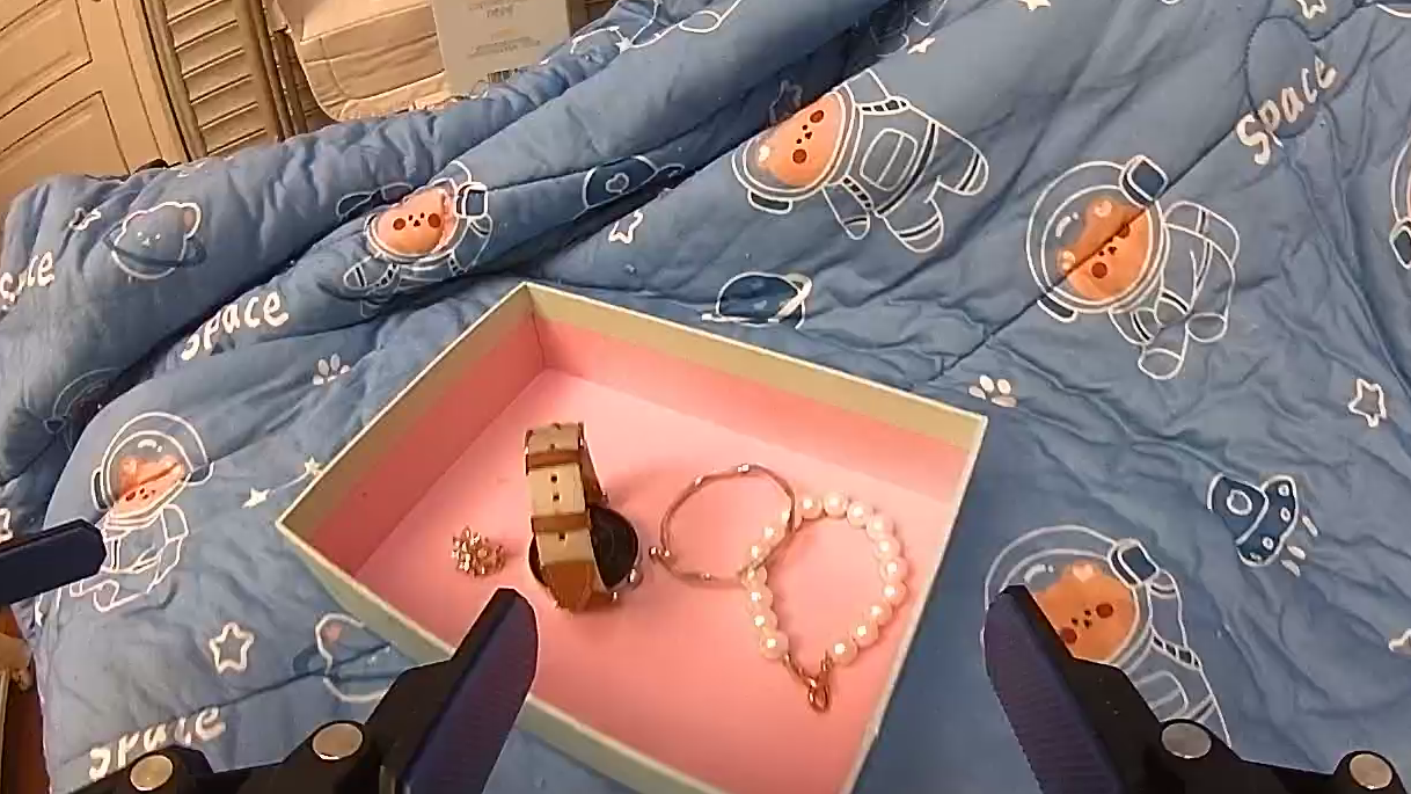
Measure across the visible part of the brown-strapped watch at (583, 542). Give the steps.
True size ~ 5.8 cm
Edges: (578, 424), (586, 610)
Apparent size = sqrt((586 - 578)**2 + (610 - 424)**2) = 186 px
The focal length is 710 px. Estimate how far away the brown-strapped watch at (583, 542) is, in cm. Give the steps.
Distance from the camera = focal length * true size / apparent size = 710 * 5.8 / 186 = 22.1 cm
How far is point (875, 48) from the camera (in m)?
0.367
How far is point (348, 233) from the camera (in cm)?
32.4
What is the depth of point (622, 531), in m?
0.252
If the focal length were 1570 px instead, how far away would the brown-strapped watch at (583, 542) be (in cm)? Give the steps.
Distance from the camera = focal length * true size / apparent size = 1570 * 5.8 / 186 = 49.0 cm
